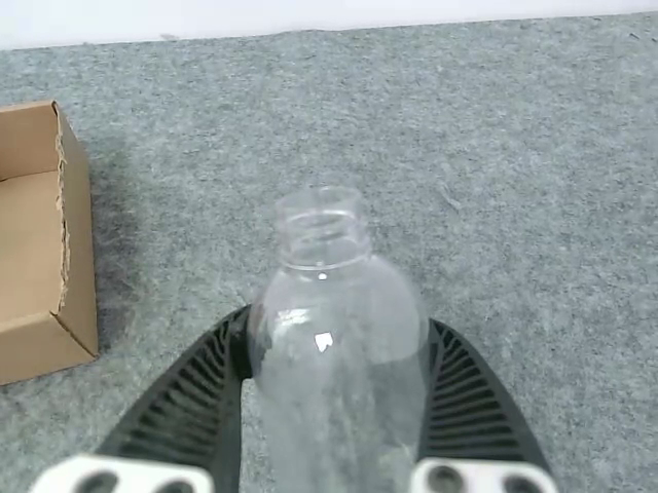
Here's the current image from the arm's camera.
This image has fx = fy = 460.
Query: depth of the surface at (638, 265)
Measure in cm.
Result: 28.1 cm
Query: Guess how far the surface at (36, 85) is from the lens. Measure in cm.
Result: 39.9 cm
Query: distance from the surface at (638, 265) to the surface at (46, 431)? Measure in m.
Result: 0.339 m
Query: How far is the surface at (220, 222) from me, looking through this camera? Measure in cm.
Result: 29.9 cm
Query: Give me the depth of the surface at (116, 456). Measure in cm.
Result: 7.7 cm
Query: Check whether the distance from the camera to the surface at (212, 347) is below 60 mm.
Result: no
